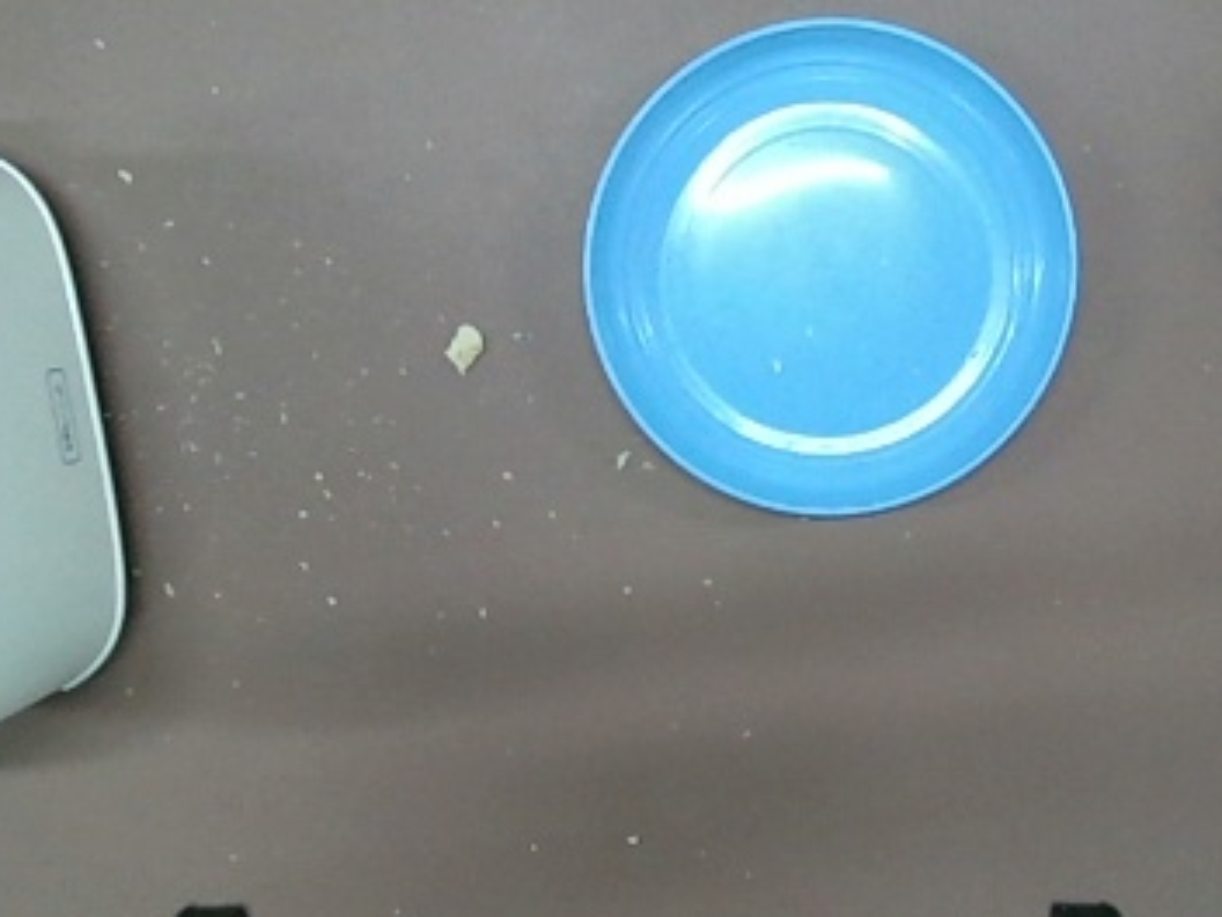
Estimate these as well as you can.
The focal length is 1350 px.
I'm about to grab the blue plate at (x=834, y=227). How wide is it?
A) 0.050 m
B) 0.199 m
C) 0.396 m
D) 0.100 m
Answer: B
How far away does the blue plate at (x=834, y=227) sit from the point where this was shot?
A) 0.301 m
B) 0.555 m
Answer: B
